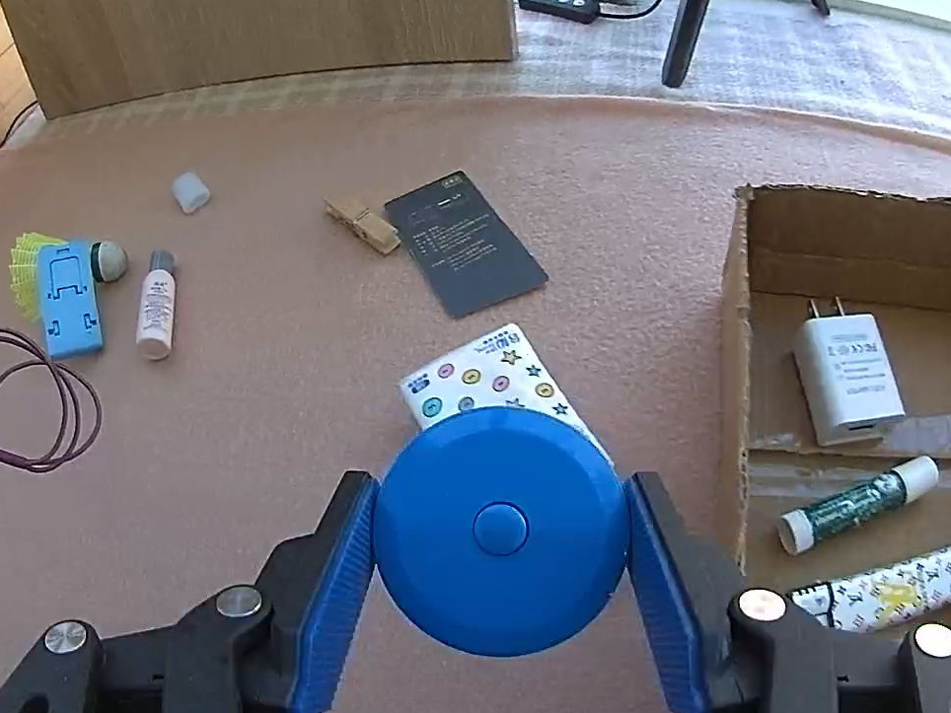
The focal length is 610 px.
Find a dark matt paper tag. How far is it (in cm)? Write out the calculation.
Location: (465, 248)
Opposite edges: (422, 270), (501, 220)
Apparent span = sqrt((501 - 422)^2 + (270 - 220)^2) = 93 px
Actual span: about 4.9 cm
Depth = focal length * actual span / apparent span = 610 * 4.9 / 93 = 32.1 cm
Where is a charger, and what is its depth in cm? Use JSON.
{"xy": [842, 363], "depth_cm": 20.8}
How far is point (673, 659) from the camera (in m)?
0.07
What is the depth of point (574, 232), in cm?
30.6
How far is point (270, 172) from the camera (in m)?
0.38
